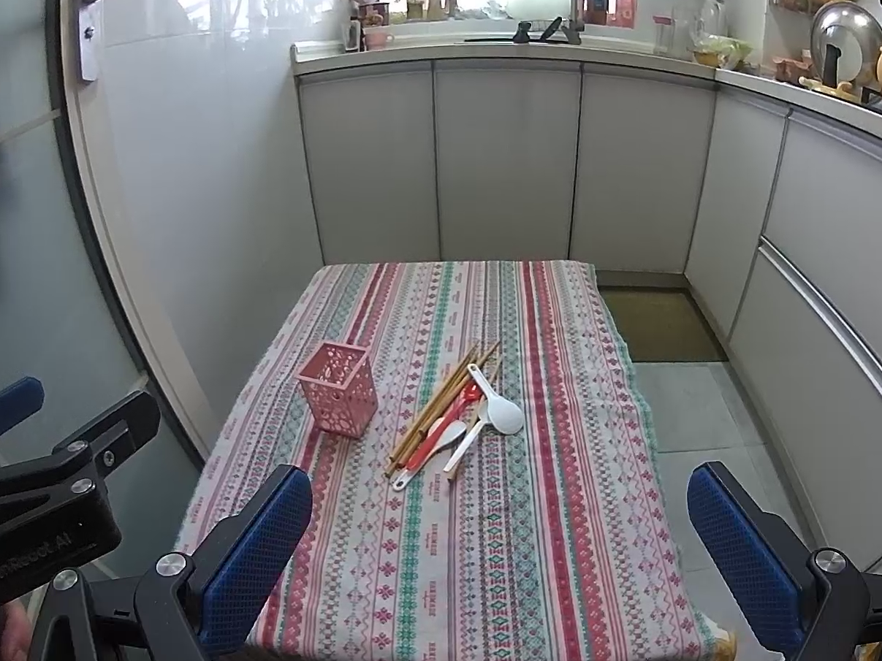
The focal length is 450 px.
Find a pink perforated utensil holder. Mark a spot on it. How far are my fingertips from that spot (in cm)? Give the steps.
Where the fingertips would meet: pixel (506, 461), depth ≈ 12.9 cm
Pink perforated utensil holder: pixel (340, 399), depth ≈ 52.7 cm
Forward = object depth - fingertip depth = 52.7 - 12.9 = 39.8 cm
Right of the fingertips ≈ -20.1 cm
Down from the fingertips ≈ 3.9 cm
Total distance = sqrt(forward^2 + right^2 + down^2) = sqrt(39.8^2 + (-20.1)^2 + 3.9^2) = 44.8 cm
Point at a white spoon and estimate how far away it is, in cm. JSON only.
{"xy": [443, 442], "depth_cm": 56.4}
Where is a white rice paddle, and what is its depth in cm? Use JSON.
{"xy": [502, 413], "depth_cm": 60.8}
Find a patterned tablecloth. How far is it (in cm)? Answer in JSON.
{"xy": [500, 556], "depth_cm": 45.0}
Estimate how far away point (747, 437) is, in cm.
98.3
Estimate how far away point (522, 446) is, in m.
0.575
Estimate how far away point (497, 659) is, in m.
0.355
